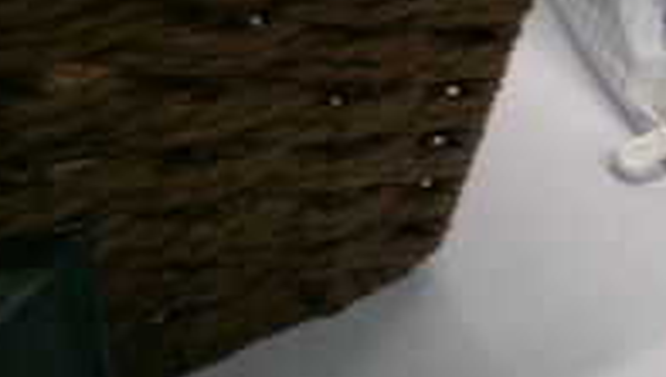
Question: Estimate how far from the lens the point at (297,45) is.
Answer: 10.7 cm

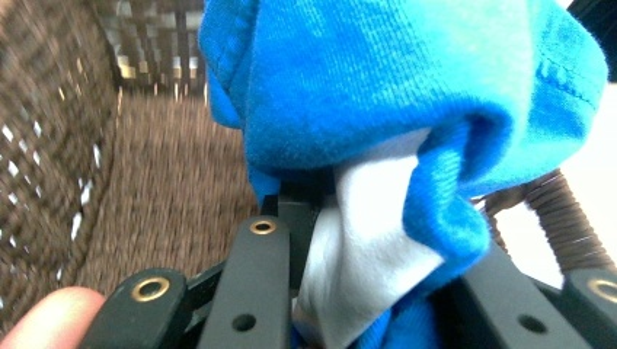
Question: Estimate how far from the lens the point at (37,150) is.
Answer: 14.9 cm

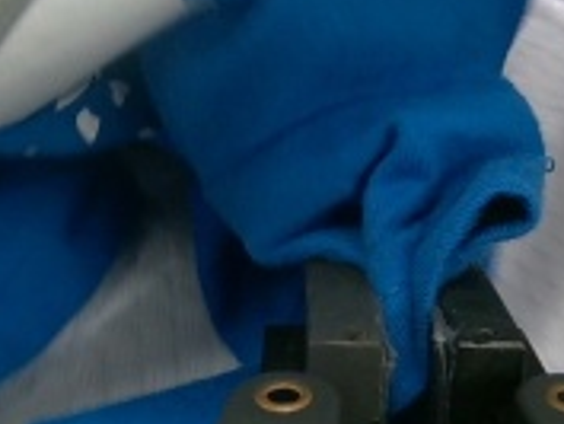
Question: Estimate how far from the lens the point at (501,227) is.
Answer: 9.3 cm

